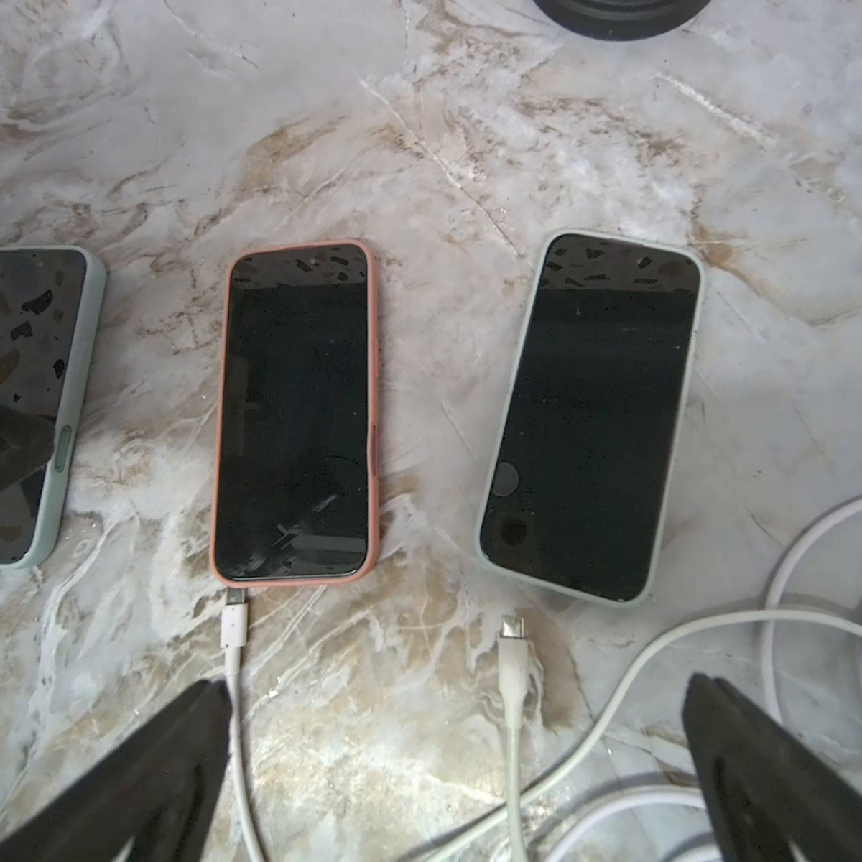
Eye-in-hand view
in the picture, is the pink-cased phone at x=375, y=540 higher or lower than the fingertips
higher
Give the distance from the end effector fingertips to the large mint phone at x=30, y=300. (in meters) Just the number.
0.284
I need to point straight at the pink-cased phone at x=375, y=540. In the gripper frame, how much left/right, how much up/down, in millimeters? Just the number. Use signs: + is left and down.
(39, 44)
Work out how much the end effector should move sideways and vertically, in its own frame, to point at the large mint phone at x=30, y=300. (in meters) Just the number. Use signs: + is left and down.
(0.218, -0.034)
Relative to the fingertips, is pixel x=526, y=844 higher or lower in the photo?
lower
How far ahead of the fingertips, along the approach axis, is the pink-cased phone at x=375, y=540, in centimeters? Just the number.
10.2
